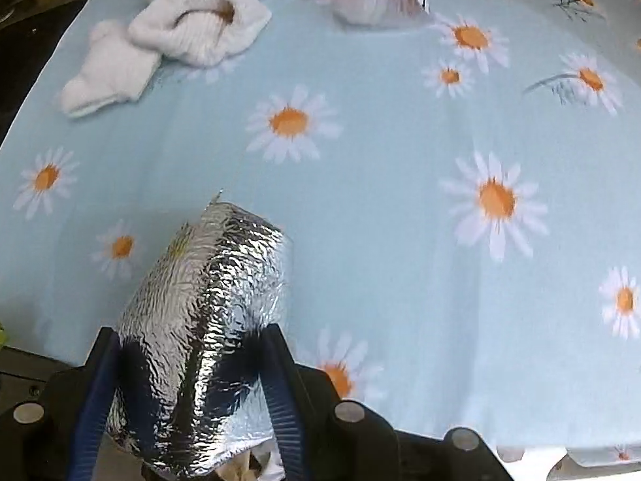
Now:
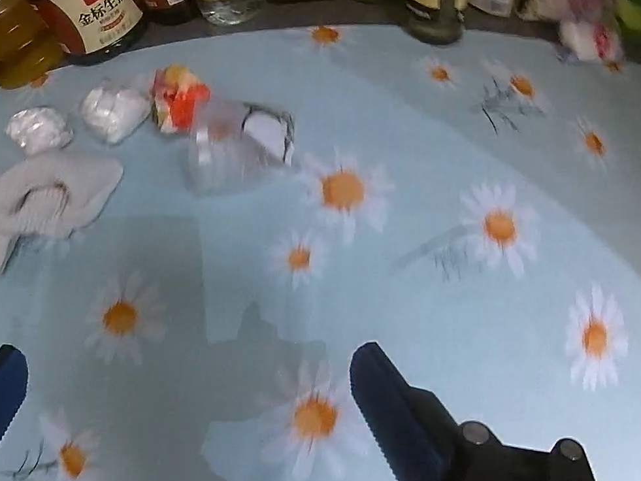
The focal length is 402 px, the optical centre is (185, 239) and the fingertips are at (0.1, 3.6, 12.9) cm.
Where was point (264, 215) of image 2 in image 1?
[412, 47]
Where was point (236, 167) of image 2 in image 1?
[386, 7]
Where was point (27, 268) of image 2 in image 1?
[167, 97]
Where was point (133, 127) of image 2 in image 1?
out of view
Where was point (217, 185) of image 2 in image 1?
[373, 20]
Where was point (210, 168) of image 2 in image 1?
[370, 0]
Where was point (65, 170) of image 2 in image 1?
out of view
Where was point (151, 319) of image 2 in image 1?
[324, 122]
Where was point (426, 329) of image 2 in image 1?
[560, 135]
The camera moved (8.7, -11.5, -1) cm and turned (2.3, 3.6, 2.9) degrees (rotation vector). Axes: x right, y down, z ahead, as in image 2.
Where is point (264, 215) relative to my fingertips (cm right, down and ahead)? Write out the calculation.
In image 1: (412, 47)
Lens distortion: too large to triangulate
Estimated depth ≈ 24.6 cm
Right of the camera = (x − centre x) × depth ÷ focal length = (264 − 185) × 24.6 ÷ 402 = 4.8 cm
Down from the camera = (y − centre y) × depth ÷ focal length = (215 − 239) × 24.6 ÷ 402 = -1.5 cm
From the fingertips = (right, down, depth) − fingertips = (4.8, -1.5, 24.6) − (0.1, 3.6, 12.9) = (4.7, -5.1, 11.7) cm
If I closed now, would that point be between the fingertips? no
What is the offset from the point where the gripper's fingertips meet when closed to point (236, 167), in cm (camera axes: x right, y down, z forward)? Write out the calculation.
In image 1: (386, 7)
Lens distortion: too large to triangulate
Estimated depth ≈ 24.7 cm
Right of the camera = (x − centre x) × depth ÷ focal length = (236 − 185) × 24.7 ÷ 402 = 3.1 cm
Down from the camera = (y − centre y) × depth ÷ focal length = (167 − 239) × 24.7 ÷ 402 = -4.4 cm
From the fingertips = (right, down, depth) − fingertips = (3.1, -4.4, 24.7) − (0.1, 3.6, 12.9) = (3.0, -8.0, 11.8) cm
If I closed now, would that point be between the fingertips? no
